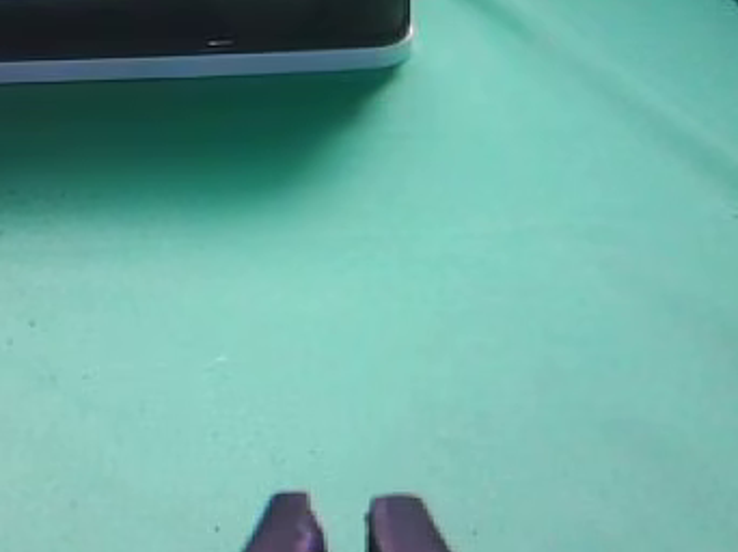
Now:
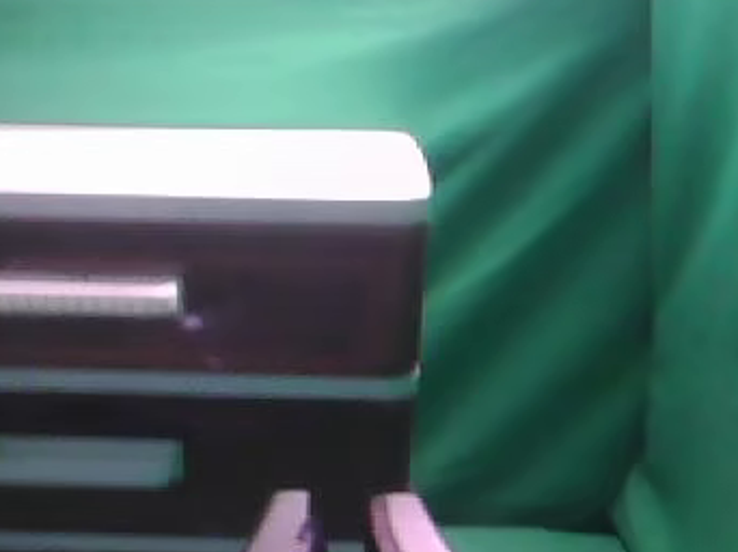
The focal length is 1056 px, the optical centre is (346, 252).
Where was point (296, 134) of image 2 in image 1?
out of view
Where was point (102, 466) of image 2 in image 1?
out of view
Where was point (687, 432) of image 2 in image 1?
out of view
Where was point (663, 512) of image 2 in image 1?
out of view
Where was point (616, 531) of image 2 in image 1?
out of view
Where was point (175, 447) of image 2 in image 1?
out of view
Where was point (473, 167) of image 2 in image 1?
out of view
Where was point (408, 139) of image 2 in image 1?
out of view
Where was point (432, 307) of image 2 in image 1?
out of view
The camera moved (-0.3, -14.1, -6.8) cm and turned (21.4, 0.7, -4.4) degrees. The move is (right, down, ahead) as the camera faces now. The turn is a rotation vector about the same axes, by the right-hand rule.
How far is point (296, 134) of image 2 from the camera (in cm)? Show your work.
Same point in image 1: out of view, so can't triangulate
Depth by eye ≈ 65.9 cm
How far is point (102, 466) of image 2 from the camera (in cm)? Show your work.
Same point in image 1: out of view, so can't triangulate
Depth by eye ≈ 49.8 cm
